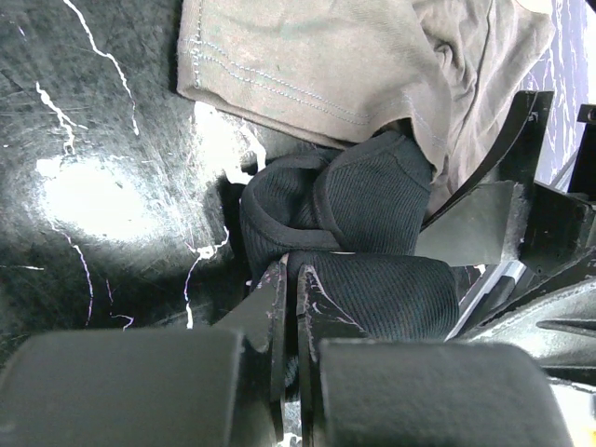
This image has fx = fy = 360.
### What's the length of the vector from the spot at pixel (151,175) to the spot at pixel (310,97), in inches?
3.1 in.

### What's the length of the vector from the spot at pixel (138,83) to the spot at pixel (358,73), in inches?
4.2 in.

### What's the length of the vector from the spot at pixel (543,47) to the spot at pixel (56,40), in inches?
15.1 in.

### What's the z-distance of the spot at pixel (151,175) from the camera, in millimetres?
124 mm.

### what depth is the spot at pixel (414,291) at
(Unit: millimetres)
155 mm.

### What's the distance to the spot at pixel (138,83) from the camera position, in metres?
0.119 m.

